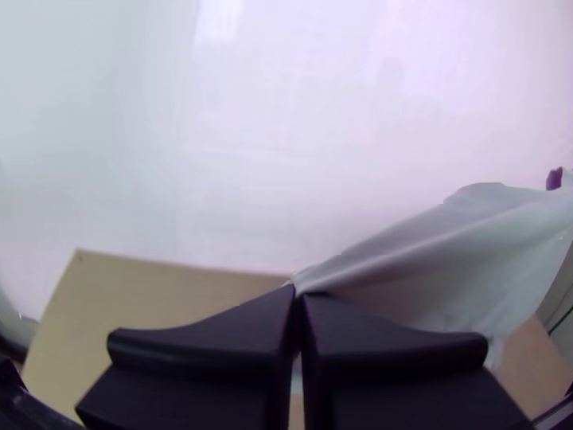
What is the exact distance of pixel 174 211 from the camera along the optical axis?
44.8 cm

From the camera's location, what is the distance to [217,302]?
0.44 m

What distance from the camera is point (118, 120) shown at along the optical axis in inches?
13.59

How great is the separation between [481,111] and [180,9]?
1.837ft

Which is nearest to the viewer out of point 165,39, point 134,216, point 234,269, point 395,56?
point 165,39

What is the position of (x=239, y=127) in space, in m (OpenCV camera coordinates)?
(-0.071, -0.129, 0.391)

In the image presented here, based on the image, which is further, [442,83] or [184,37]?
[442,83]

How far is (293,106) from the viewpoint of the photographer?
1.265 ft

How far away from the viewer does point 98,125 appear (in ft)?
1.11

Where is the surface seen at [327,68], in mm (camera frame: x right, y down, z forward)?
(58, -215, 359)

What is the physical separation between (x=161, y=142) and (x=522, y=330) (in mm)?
927

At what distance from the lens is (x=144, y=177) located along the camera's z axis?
405mm

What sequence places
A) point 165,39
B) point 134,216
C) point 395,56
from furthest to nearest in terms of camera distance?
1. point 134,216
2. point 395,56
3. point 165,39

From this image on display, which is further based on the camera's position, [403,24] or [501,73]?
[501,73]

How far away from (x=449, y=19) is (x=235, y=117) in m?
0.40

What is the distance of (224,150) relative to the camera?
1.335 feet

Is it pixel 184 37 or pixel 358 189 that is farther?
pixel 358 189

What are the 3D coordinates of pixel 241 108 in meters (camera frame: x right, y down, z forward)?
(-0.066, -0.154, 0.376)

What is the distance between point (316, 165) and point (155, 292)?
13.60 inches

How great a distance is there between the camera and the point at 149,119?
0.36 m

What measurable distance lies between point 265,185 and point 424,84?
325 mm

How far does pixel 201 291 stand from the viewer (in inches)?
17.64

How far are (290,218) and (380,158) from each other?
0.628 ft
